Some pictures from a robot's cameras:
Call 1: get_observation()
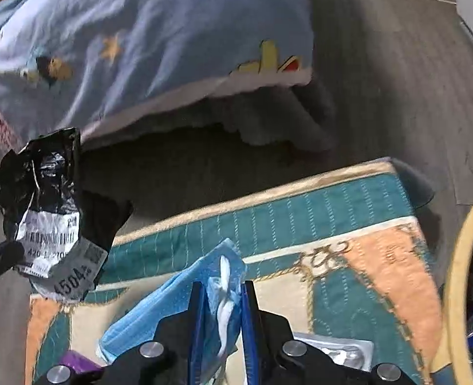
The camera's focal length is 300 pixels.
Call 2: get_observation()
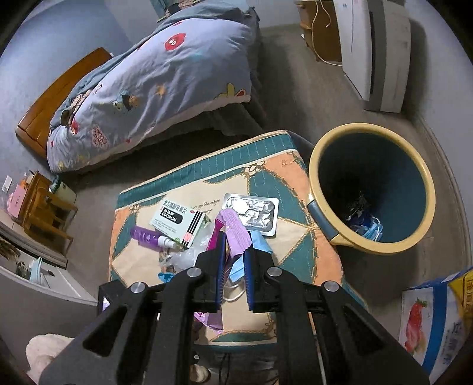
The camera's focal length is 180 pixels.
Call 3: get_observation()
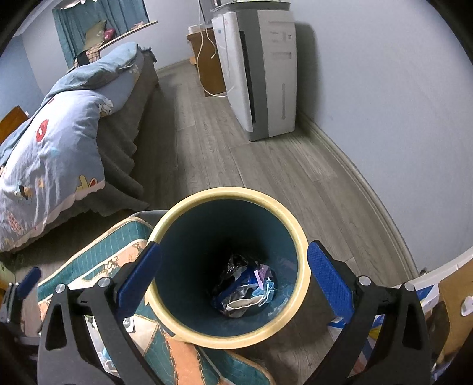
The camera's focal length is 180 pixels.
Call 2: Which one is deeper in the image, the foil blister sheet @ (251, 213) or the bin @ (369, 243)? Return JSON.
{"answer": "foil blister sheet"}
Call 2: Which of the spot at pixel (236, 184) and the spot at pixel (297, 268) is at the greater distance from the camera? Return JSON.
{"answer": "spot at pixel (236, 184)"}
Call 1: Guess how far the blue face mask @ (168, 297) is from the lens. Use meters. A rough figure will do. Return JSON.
{"answer_m": 0.12}
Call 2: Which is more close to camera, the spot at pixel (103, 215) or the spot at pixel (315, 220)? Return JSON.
{"answer": "spot at pixel (315, 220)"}
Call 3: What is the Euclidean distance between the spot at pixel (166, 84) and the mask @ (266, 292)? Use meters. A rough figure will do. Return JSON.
{"answer_m": 2.02}
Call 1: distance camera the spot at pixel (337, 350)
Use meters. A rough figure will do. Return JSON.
{"answer_m": 0.20}
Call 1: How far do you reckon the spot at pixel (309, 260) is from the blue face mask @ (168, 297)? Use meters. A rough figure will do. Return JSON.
{"answer_m": 0.17}
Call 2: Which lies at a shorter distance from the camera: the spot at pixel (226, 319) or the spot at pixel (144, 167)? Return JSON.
{"answer": "spot at pixel (226, 319)"}
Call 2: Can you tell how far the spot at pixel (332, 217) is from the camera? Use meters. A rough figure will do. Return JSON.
{"answer_m": 0.23}
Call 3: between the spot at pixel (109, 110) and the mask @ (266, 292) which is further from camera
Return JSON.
{"answer": "spot at pixel (109, 110)"}
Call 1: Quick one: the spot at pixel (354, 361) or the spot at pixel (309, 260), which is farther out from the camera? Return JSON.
{"answer": "spot at pixel (309, 260)"}
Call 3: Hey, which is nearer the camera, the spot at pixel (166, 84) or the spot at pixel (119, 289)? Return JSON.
{"answer": "spot at pixel (119, 289)"}
